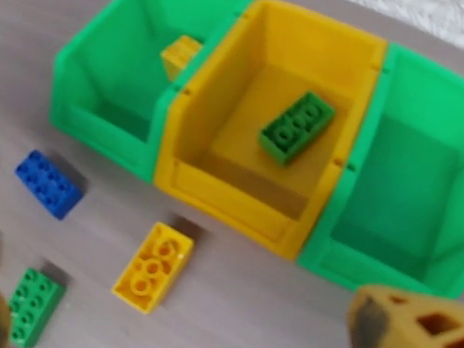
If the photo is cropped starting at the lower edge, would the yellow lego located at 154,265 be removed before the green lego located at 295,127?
Yes

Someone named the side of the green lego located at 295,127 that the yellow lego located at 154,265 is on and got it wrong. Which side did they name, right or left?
Right

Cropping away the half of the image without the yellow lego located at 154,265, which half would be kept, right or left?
Left

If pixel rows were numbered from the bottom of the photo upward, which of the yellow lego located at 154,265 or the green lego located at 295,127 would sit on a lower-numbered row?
The yellow lego

